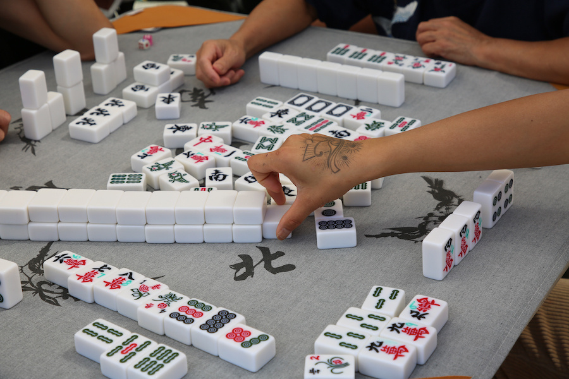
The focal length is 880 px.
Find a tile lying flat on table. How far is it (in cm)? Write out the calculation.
Location: (246, 347)
Edges: (217, 342), (275, 352)
Size in the image = sqrt((275 - 217)^2 + (352 - 342)^2) = 59 px
True size ≈ 4.7 cm
Depth = focal length * true size / size in the image = 880 * 4.7 / 59 = 70.1 cm
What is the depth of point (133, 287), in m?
0.771
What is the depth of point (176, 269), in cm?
81.3
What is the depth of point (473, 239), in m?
0.814
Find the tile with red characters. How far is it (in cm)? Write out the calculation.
Location: (413, 336)
Edges: (388, 324), (435, 348)
Size in the image = sqrt((435 - 388)^2 + (348 - 324)^2) = 53 px
True size ≈ 4.3 cm
Depth = focal length * true size / size in the image = 880 * 4.3 / 53 = 71.4 cm
